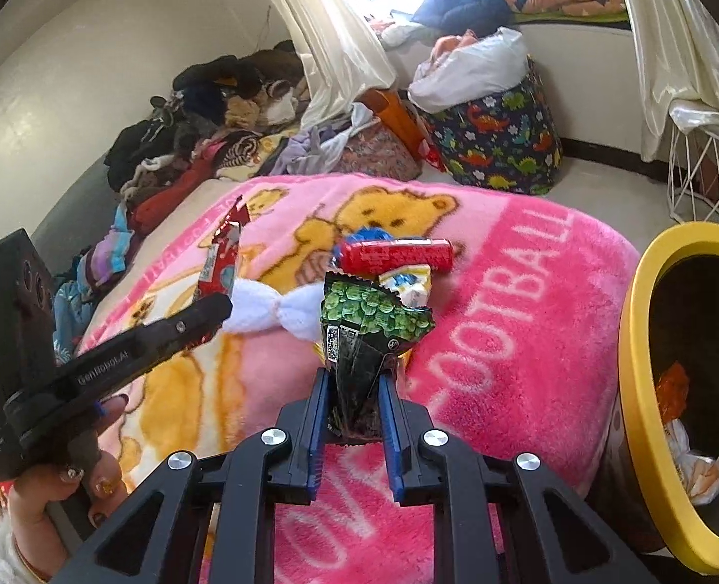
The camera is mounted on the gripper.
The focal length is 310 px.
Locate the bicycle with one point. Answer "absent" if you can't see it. absent
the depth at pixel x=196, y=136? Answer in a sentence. The photo places pixel x=196, y=136 at a depth of 52.0 in.
